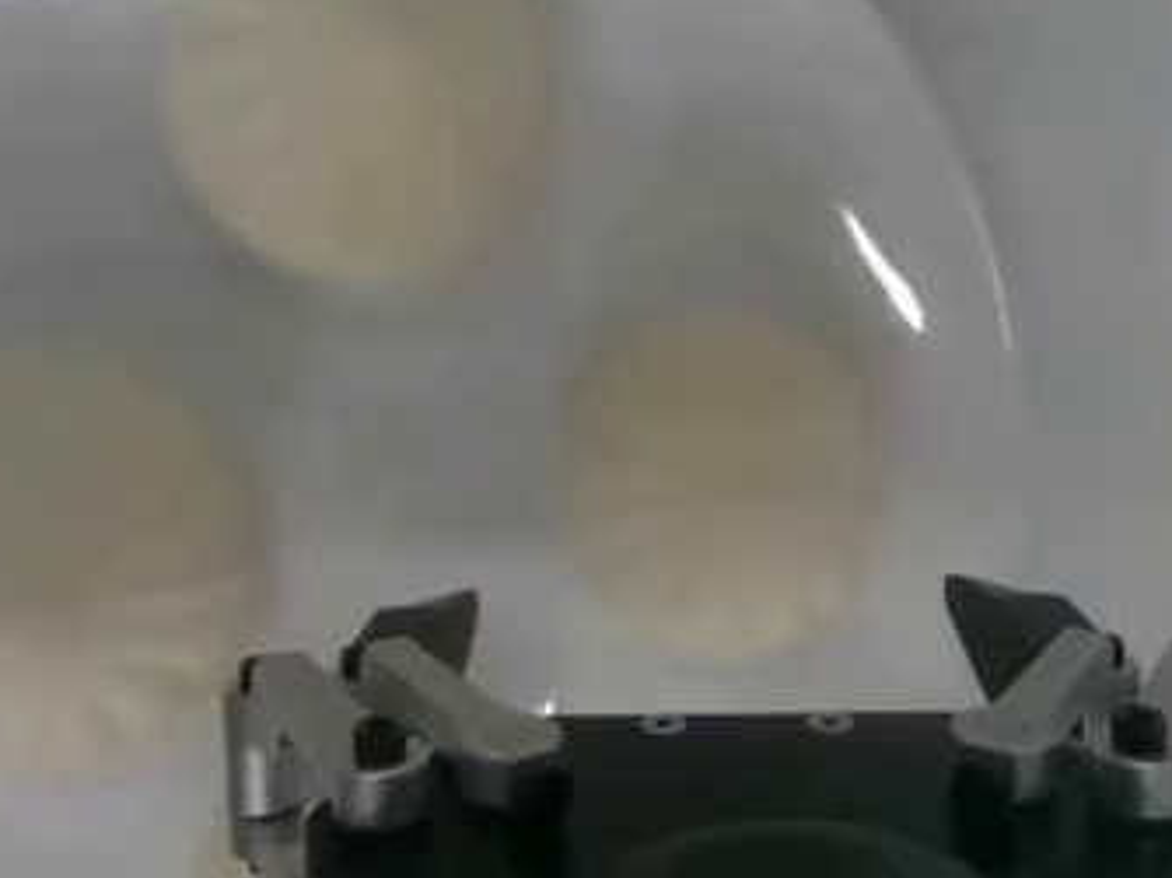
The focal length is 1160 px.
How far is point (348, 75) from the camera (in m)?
0.250
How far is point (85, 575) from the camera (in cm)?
23.6
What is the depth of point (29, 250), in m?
0.231
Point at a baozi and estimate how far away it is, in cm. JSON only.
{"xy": [725, 480], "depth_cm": 28.4}
